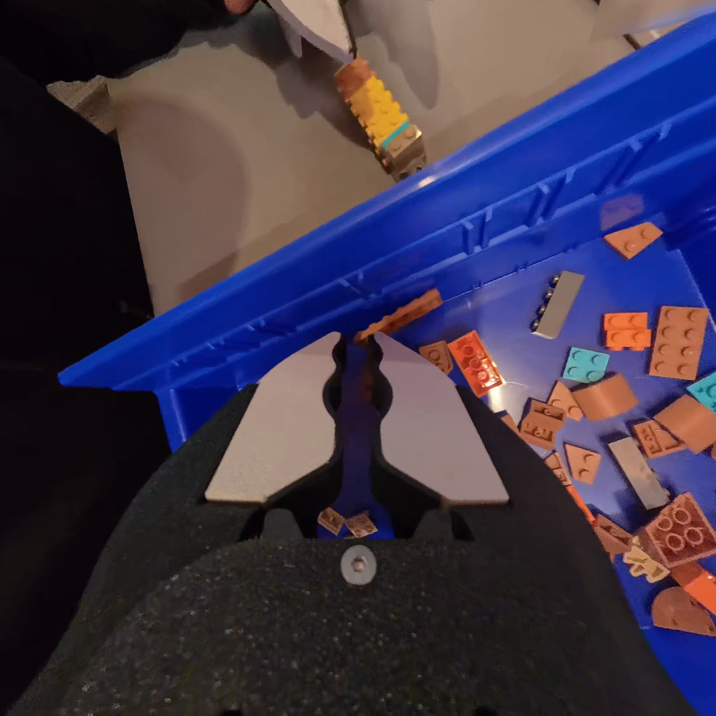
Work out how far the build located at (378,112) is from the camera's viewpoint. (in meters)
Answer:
~0.155 m
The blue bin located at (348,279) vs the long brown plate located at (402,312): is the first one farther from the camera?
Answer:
no
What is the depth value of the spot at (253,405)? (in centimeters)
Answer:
~8.7 cm
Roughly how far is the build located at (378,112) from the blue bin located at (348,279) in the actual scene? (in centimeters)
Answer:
~10.6 cm
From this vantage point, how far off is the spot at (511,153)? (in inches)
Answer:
~3.0 in
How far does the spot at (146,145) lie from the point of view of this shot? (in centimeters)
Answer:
~25.5 cm
